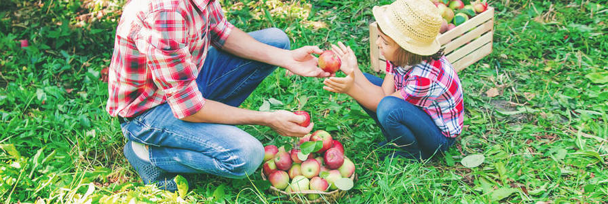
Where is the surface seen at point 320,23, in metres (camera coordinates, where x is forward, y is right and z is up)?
(4.10, 0.15, 0.69)

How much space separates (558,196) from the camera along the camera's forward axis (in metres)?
2.38

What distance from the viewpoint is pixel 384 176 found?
8.13ft

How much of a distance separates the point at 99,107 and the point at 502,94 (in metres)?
2.84

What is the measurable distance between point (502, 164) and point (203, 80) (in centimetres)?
172

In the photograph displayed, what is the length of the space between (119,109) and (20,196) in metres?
0.75

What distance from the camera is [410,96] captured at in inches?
96.6

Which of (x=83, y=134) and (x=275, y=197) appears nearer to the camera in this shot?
(x=275, y=197)

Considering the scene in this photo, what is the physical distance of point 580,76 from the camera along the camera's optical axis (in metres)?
3.35

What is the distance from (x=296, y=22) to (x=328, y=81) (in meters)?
1.73

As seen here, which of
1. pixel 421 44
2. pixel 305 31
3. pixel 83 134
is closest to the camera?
pixel 421 44

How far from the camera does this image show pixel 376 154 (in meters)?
2.69

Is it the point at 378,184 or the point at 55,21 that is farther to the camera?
the point at 55,21

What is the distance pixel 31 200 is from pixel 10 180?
148mm

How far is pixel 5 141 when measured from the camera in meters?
2.87

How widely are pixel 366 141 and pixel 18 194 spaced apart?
193 cm

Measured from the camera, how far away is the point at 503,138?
2879mm

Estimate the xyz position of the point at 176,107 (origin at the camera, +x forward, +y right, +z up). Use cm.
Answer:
(210, -57, -2)

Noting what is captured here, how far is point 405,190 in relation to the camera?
7.96 feet

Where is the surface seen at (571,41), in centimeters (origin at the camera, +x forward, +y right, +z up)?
(379, 217, 49)

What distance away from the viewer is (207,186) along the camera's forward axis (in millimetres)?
2523

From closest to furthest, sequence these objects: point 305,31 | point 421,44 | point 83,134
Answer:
point 421,44, point 83,134, point 305,31

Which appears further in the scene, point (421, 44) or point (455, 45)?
point (455, 45)
